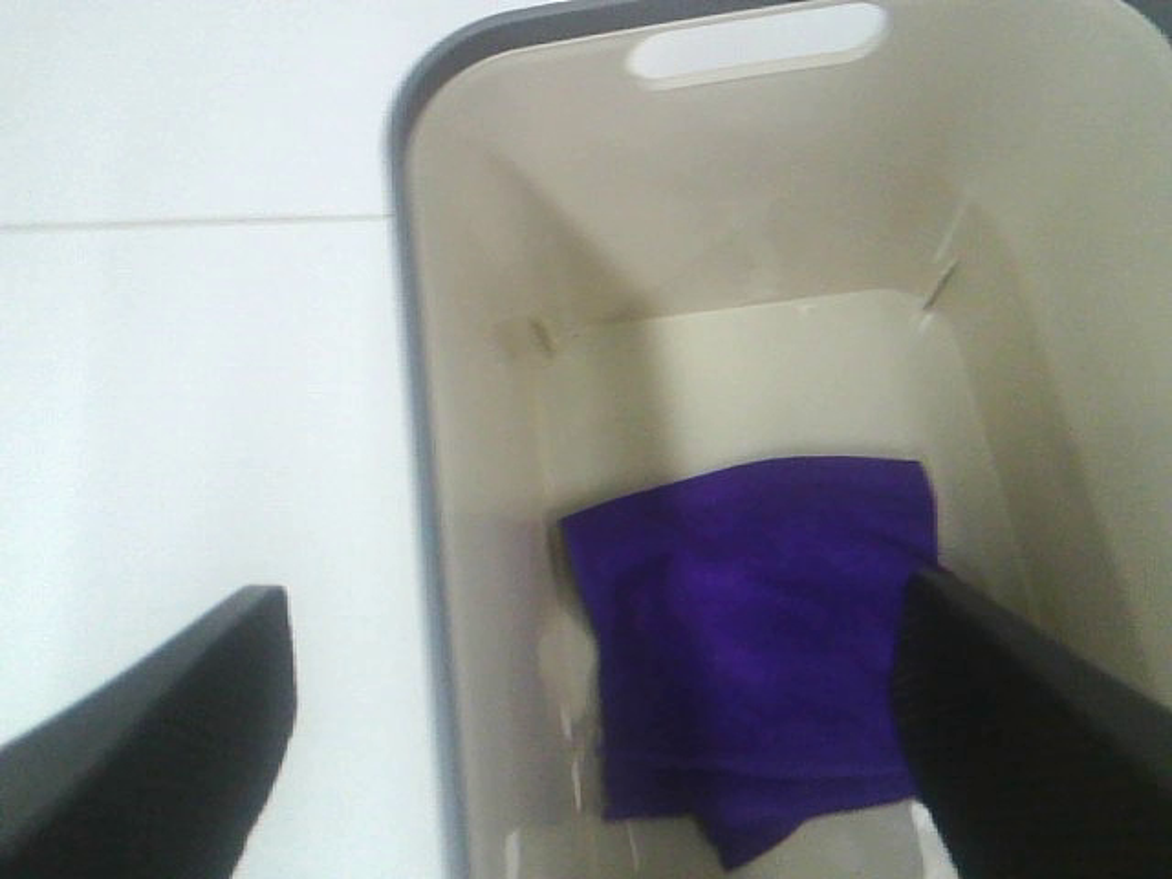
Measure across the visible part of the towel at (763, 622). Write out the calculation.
Real size ≈ 15.2 cm
Endpoints: (740, 466), (794, 828)
Apparent size = √((794 − 740)² + (828 − 466)²) = 366 px
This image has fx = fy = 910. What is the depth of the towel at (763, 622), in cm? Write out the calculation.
Depth = focal length × real size ÷ apparent size = 910 × 15.2 ÷ 366 = 37.8 cm
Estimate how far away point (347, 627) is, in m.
0.418
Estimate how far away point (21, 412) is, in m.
0.454
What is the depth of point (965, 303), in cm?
41.9
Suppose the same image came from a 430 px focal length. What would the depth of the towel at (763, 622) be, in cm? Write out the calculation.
Depth = focal length × real size ÷ apparent size = 430 × 15.2 ÷ 366 = 17.9 cm
